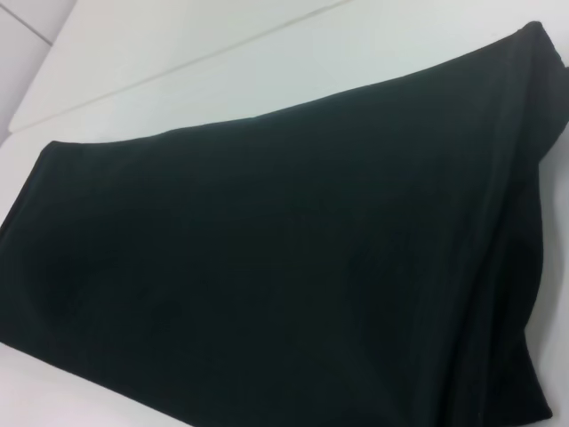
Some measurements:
Operator: distance pixel <308, 250> and pixel <210, 20>
Use cm. No need to be exact.
Robot: 34 centimetres
Operator: distance pixel <191, 118> and pixel <492, 307>
Use cm. No need to be exact.
Robot: 32 centimetres
Operator: distance pixel <222, 82> and pixel <503, 362>
Use cm. No need to be exact.
Robot: 34 centimetres
Operator: Estimate the depth separation of pixel <308, 250> relative to pixel <503, 362>. Use cm. No need to be exact.
Robot: 9 centimetres
Operator: depth from camera for pixel <550, 189>
Use cm. No need to be exact.
Robot: 24 centimetres
Operator: Is pixel <191, 118> or is pixel <492, 307> the farther one from the camera?
Robot: pixel <191, 118>
Operator: What's the camera's distance to pixel <222, 82> (cm)? No need to be exact.
Robot: 47 centimetres
Operator: Along the viewing direction, how far away is pixel <210, 20> (cm)? No need to be exact.
Robot: 55 centimetres
